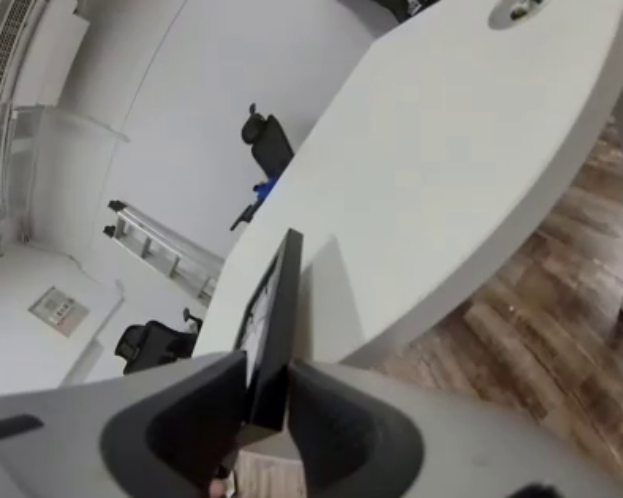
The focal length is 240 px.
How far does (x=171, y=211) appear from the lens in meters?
2.109

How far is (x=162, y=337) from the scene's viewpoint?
154.4cm

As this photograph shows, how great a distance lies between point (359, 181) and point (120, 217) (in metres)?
2.579

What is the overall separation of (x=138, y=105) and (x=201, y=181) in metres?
0.968

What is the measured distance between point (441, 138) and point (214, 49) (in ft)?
7.595

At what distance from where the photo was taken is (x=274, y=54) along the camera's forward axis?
1656 mm

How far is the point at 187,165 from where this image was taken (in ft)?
6.383

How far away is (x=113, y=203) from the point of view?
181.9 cm

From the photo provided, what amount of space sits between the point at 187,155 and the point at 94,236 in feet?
5.037

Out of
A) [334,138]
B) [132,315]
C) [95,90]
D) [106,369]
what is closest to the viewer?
[334,138]

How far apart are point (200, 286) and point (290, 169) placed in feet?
7.214

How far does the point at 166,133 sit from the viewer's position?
1.775 m

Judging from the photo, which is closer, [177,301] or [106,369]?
[106,369]

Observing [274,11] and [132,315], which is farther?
[132,315]

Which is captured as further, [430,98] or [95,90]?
[95,90]

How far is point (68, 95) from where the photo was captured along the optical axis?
133.2cm

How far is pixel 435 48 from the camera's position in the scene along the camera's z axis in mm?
212

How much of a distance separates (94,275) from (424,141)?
3482mm

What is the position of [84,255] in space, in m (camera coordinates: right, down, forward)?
(-2.719, 0.122, 2.094)

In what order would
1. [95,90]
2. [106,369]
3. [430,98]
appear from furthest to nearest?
1. [106,369]
2. [95,90]
3. [430,98]

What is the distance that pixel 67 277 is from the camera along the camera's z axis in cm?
192.5

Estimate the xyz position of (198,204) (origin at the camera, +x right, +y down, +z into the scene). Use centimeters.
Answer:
(-110.6, -43.5, 213.7)

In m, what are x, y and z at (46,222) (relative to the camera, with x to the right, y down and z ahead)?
(-3.174, -0.280, 1.797)
